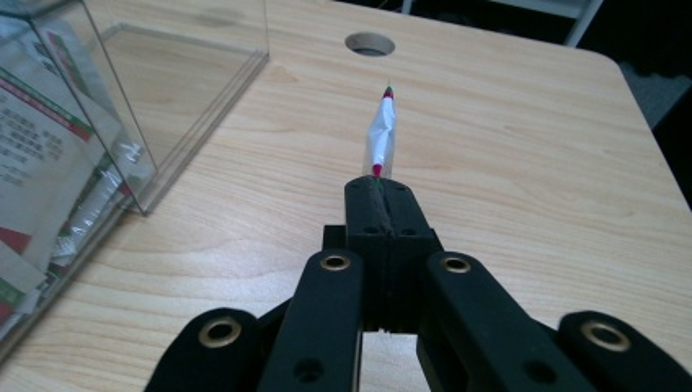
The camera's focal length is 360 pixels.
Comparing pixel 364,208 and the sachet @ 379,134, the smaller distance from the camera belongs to pixel 364,208.
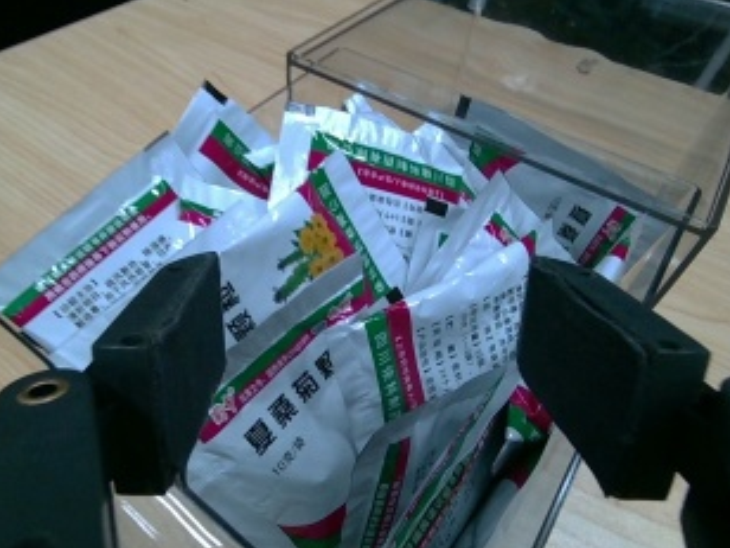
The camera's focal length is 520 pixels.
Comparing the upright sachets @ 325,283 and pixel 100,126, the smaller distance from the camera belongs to the upright sachets @ 325,283.
